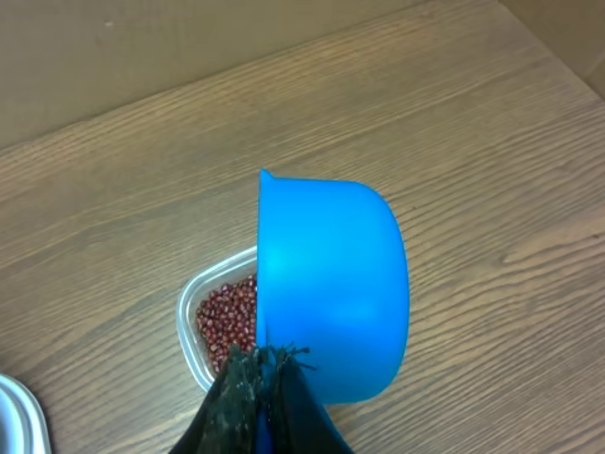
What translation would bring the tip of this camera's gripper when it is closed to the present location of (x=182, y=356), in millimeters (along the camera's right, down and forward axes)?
(-110, 91, 295)

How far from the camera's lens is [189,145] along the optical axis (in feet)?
1.61

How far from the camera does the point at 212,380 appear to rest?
0.32 m

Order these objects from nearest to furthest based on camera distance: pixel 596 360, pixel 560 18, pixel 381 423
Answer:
pixel 381 423
pixel 596 360
pixel 560 18

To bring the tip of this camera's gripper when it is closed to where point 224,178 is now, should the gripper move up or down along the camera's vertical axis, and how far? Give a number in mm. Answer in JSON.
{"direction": "up", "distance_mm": 91}

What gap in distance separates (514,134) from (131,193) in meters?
0.47

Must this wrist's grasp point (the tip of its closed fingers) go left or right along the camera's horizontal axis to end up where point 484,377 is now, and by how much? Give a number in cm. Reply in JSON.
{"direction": "right", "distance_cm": 17.8}

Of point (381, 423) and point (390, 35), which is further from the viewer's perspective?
point (390, 35)

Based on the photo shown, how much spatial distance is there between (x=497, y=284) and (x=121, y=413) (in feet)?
1.28

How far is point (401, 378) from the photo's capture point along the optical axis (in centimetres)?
39.4

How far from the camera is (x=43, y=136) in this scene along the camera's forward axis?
0.49 metres

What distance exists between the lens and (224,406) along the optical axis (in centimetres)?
6.6

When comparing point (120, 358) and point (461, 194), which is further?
point (461, 194)

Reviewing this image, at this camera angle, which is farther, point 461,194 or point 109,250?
point 461,194

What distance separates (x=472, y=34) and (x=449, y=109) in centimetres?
14.7

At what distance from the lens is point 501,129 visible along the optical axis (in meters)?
0.52

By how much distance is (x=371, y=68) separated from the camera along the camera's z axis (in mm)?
558

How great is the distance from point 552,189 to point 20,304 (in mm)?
598

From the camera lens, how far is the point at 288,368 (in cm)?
8.2

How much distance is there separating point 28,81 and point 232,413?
0.51m

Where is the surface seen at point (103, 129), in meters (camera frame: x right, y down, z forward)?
(-0.250, -0.123, 0.495)

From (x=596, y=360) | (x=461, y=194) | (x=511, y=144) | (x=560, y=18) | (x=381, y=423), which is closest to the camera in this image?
(x=381, y=423)

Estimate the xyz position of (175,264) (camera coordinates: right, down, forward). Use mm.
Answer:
(-135, 40, 428)

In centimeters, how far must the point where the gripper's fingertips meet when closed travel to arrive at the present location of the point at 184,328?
25.6

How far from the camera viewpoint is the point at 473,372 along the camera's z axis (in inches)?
15.74

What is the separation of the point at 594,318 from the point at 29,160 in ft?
2.12

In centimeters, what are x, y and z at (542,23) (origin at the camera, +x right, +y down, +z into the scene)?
(33.0, -28.1, 58.4)
